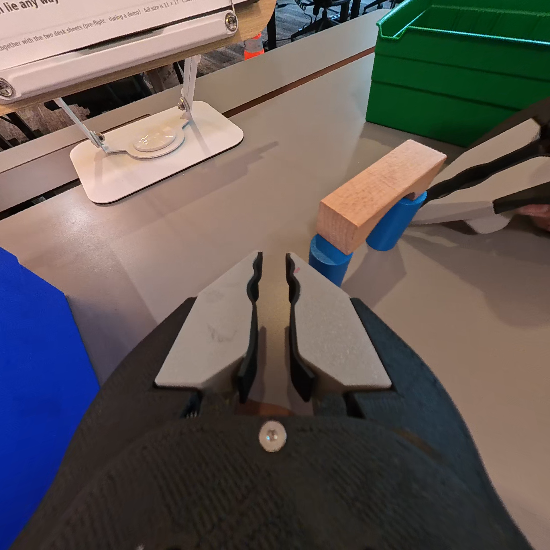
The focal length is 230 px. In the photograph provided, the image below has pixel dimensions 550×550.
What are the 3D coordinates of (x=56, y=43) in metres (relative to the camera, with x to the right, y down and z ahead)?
(-0.165, -0.174, 0.174)

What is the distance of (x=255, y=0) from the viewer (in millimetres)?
223

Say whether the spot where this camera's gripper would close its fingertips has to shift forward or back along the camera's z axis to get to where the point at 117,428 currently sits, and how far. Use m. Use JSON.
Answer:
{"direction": "back", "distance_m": 0.099}

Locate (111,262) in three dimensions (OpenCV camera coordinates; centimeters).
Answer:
(-17.0, -1.3, 24.0)

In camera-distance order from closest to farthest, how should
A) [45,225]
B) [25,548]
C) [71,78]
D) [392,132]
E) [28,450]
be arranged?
1. [25,548]
2. [28,450]
3. [71,78]
4. [45,225]
5. [392,132]

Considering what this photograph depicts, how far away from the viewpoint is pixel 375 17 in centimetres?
57.4

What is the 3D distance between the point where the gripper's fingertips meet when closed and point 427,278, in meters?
0.149

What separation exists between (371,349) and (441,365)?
0.141 meters

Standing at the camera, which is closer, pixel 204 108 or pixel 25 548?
pixel 25 548

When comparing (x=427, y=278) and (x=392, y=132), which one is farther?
(x=392, y=132)

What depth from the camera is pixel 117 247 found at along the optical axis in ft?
0.820

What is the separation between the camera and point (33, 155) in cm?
35.3

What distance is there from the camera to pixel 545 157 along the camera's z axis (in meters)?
0.157

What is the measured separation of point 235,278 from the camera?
106 mm

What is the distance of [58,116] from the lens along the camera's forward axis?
202.3 centimetres

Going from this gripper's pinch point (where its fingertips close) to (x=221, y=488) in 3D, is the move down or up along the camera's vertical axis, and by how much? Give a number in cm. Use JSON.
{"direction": "down", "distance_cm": 5.4}

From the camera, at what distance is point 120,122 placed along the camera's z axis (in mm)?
388

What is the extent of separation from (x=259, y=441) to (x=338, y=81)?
1.773ft

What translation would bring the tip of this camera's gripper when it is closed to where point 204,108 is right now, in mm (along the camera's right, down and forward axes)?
(-118, -264, 234)

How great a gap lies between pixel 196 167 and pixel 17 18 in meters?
0.172

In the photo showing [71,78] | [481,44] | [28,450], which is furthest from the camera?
[481,44]

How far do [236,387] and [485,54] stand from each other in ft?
1.195

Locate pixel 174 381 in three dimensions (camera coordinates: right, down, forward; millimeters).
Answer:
(-28, 30, 64)

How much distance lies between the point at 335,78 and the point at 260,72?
0.150 meters

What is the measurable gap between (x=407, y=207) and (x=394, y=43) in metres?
0.224

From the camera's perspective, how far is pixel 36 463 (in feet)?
0.310

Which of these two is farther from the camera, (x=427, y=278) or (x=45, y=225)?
(x=45, y=225)
